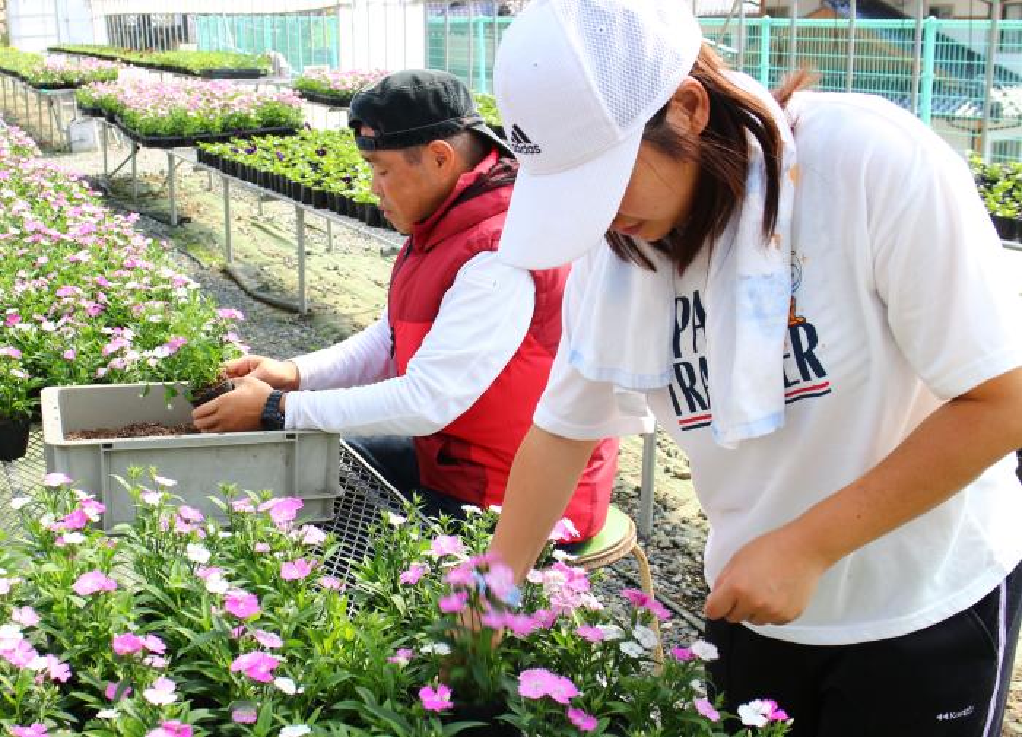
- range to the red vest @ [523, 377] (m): 3.20
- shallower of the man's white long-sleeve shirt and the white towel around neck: white towel around neck
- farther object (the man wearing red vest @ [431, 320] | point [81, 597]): man wearing red vest @ [431, 320]
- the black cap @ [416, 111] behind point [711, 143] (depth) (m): 1.06
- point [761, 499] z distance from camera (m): 2.36
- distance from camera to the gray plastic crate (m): 2.87
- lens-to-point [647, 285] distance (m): 2.33
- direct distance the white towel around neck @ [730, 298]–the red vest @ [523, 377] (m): 0.99
